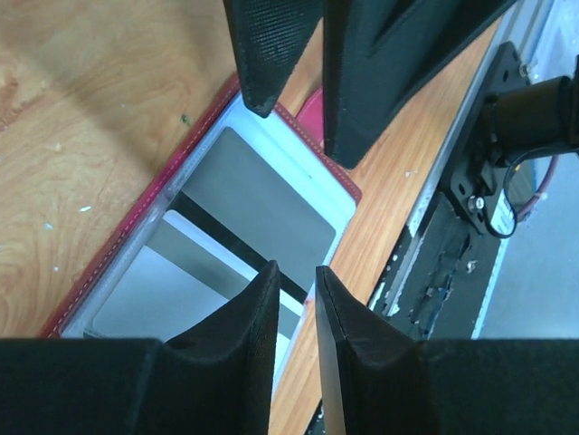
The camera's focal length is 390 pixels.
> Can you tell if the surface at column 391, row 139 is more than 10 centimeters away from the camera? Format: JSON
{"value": true}
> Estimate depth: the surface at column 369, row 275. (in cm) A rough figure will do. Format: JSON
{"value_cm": 25}
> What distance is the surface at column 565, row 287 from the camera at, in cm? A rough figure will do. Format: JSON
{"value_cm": 45}
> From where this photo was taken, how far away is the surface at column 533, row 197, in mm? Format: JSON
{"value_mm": 401}
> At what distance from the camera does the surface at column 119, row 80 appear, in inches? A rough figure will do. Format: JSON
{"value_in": 7}
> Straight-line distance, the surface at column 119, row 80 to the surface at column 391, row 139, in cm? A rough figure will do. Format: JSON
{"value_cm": 18}
